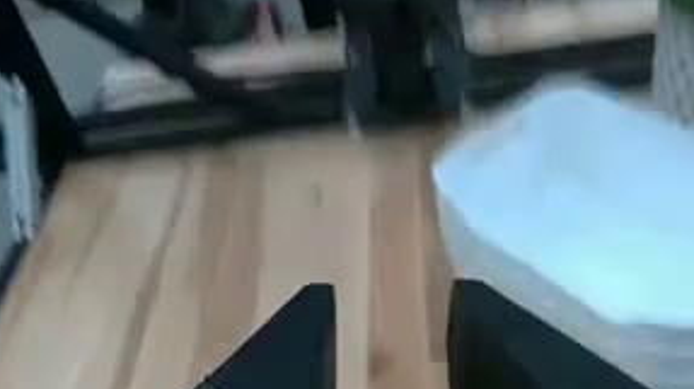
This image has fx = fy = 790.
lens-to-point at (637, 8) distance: 80 centimeters.
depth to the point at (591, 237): 49 centimeters.
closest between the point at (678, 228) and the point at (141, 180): The point at (678, 228).
